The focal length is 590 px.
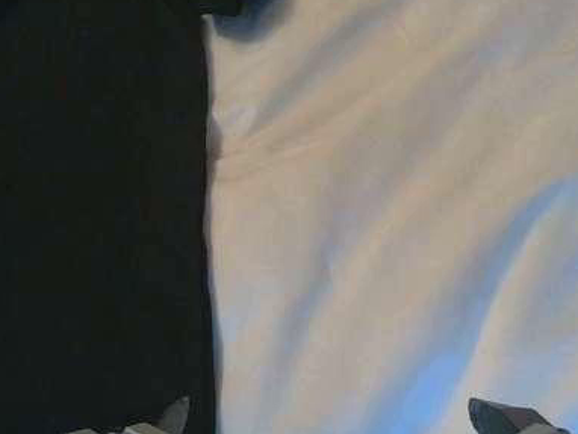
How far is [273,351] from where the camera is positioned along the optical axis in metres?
0.253

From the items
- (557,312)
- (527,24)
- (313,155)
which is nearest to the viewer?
(557,312)

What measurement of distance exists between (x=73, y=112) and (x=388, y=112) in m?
0.179

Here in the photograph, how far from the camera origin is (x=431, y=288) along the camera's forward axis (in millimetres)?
270

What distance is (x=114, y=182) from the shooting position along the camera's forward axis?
310 mm

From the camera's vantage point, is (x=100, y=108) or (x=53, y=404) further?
(x=100, y=108)

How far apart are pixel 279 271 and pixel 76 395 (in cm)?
10.3

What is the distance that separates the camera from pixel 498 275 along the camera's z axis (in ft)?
0.892

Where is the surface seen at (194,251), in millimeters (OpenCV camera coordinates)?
(-45, 17, 284)

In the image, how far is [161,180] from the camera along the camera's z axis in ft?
1.021

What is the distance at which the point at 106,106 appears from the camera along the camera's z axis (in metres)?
0.347

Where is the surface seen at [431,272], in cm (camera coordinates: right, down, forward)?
(6.7, 2.6, 27.4)

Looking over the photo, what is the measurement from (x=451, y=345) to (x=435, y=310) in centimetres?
1.8

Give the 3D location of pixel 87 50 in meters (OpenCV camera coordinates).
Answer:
(-0.125, -0.102, 0.379)

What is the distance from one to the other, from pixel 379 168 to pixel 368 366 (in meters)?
0.113

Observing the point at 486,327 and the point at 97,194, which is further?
the point at 97,194

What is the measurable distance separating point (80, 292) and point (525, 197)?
0.221m

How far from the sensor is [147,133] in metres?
0.334

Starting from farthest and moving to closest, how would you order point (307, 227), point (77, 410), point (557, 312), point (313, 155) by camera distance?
point (313, 155), point (307, 227), point (557, 312), point (77, 410)

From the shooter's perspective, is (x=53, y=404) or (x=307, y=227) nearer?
(x=53, y=404)

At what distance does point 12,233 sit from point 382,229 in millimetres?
179

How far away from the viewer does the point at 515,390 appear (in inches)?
9.51

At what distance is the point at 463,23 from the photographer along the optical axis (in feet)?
1.296
